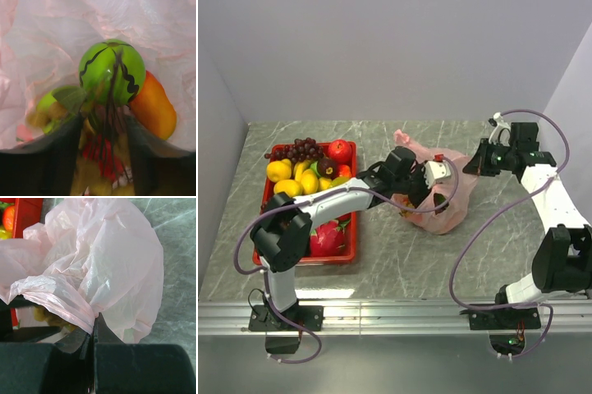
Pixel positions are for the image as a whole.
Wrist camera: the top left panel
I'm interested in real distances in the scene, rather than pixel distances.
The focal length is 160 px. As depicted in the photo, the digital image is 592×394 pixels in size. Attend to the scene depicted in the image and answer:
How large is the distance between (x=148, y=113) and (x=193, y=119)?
10.1 cm

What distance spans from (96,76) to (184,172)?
153 millimetres

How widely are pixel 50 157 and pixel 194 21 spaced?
33.1cm

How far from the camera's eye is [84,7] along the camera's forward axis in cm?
32.7

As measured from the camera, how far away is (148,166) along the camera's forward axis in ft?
0.20

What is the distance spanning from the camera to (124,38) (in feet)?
0.99

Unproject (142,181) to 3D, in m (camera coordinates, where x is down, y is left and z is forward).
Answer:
(0.039, -0.021, 0.073)

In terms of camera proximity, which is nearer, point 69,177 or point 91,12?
point 69,177

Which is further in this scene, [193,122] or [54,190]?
[193,122]

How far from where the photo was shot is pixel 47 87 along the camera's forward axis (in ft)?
1.04

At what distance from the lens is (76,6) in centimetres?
33.1

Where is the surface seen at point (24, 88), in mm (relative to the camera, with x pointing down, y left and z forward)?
(-19, 144, 328)

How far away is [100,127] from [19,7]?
1.095 feet

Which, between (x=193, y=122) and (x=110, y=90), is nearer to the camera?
(x=110, y=90)

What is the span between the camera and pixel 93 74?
0.19m

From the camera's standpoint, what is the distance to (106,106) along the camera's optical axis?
18.6 cm

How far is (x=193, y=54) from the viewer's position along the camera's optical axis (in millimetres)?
271
